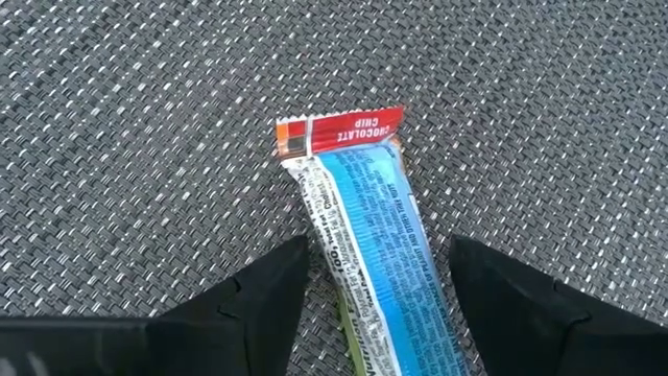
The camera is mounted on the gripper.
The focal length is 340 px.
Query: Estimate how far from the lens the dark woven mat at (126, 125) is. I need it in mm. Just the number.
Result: 102
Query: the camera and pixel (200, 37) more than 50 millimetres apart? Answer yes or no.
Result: yes
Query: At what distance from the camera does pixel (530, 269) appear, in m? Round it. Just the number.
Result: 0.08
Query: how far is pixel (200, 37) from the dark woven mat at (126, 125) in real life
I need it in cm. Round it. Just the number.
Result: 4
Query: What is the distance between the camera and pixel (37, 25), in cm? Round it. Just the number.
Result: 11
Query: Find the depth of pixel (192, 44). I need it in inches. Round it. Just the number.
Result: 4
